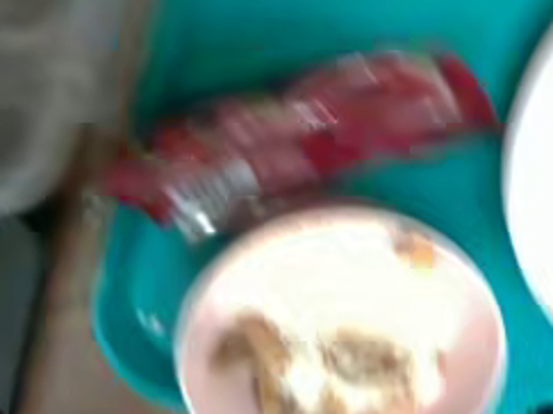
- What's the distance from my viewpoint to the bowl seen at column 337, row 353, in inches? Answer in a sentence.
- From the lens, the bowl seen at column 337, row 353 is about 12 inches away.
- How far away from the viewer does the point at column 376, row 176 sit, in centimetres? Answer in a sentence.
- The estimated depth of the point at column 376, row 176 from the camera is 30 centimetres.
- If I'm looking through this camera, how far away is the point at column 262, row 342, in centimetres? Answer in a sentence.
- The z-distance from the camera to the point at column 262, row 342 is 30 centimetres.
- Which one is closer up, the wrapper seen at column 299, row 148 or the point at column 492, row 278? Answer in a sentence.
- Looking at the wrapper seen at column 299, row 148 and the point at column 492, row 278, what sits nearer the lens is the wrapper seen at column 299, row 148.
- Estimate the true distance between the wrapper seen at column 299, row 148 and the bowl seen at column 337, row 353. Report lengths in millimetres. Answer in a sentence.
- Going straight from the wrapper seen at column 299, row 148 to the bowl seen at column 337, row 353 covers 88 millimetres.
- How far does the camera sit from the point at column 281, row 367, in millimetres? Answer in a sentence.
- The camera sees the point at column 281, row 367 at a depth of 302 millimetres.
